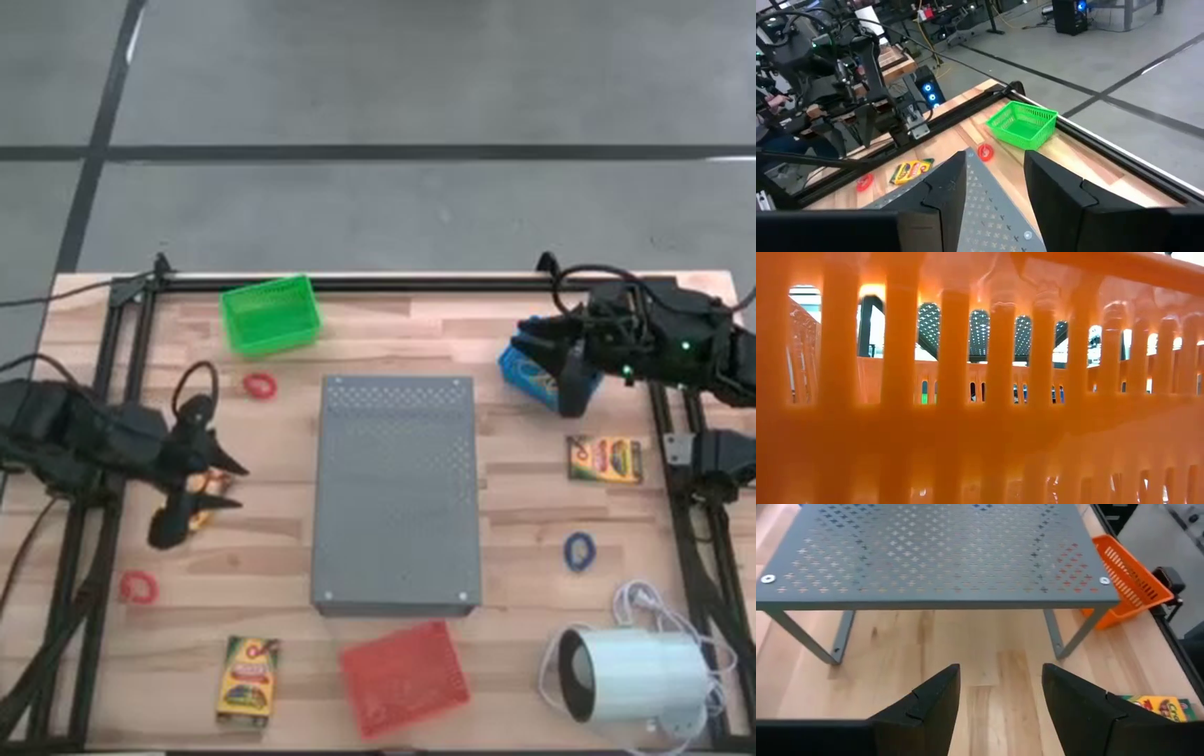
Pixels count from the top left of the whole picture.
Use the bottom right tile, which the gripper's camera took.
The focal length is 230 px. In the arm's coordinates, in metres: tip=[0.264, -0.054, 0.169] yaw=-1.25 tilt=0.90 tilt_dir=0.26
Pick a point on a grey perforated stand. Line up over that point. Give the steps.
Grey perforated stand: at (931, 552)
Where the gripper would land: (979, 729)
Gap right in the picture ≈ -0.057 m
Gap up in the picture ≈ 0.139 m
Picture right, in the arm's axes = (cos(yaw), sin(yaw)) = (cos(-1.25), sin(-1.25)) = (0.315, -0.949)
Picture up, in the arm's axes = (-sin(yaw), cos(yaw)) = (0.949, 0.315)
Move = gap right · picture right + gap up · picture up = -0.057 · (0.315, -0.949) + 0.139 · (0.949, 0.315) = (0.114, 0.098) m
Goal = tip + move = (0.264, -0.054) + (0.114, 0.098) = (0.378, 0.044) m
Distance to move = √(0.114² + 0.098²) = 0.150 m
Lined up to begin with (within 0.02 m)? 0.150 ≥ 0.02, so no
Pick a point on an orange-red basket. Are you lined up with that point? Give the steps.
Orange-red basket: at (1123, 571)
Where the gripper would land: (979, 729)
Gap right in the picture ≈ 0.233 m
Gap up in the picture ≈ 0.239 m
Picture right, in the arm's axes = (cos(yaw), sin(yaw)) = (cos(-1.25), sin(-1.25)) = (0.315, -0.949)
Picture up, in the arm's axes = (-sin(yaw), cos(yaw)) = (0.949, 0.315)
Move = gap right · picture right + gap up · picture up = 0.233 · (0.315, -0.949) + 0.239 · (0.949, 0.315) = (0.300, -0.146) m
Goal = tip + move = (0.264, -0.054) + (0.300, -0.146) = (0.564, -0.200) m
Distance to move = √(0.300² + (-0.146)²) = 0.334 m
Lined up (within 0.02 m)? 0.334 ≥ 0.02, so no
